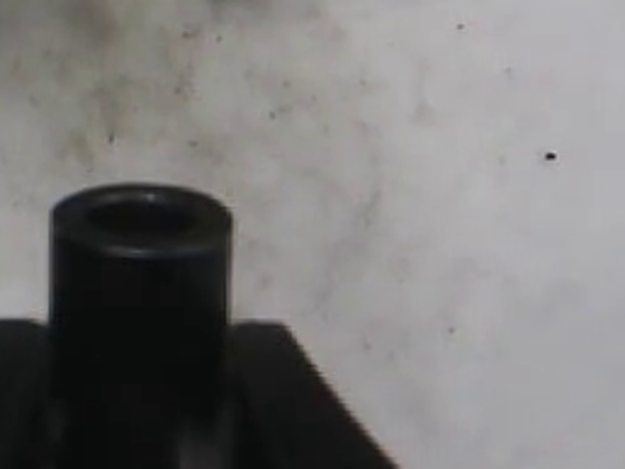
**Checking: how far is the black sleeve @ [137, 363] from my camera right now? I need it in mm. No need to be exact. Digits only.**
108

**quick q: the point at [322, 424] farther from cam than the point at [504, 402]? Return a boolean.**
False

**Compute the depth of the point at [113, 448] in camera coordinates. I need it in mm. No need to be exact. Digits only.**
110

**Say whether the point at [280, 244] is located less than 760 mm from the camera that shot this. Return a boolean.**
True

**How far would I have to move to get from the black sleeve @ [137, 363] to the point at [280, 244] in a straight line? I need it in mm. No need to be exact. Digits only.**
259

**What's the depth to the point at [419, 69]? I need it in mm. No need to be exact. Digits only.**
388

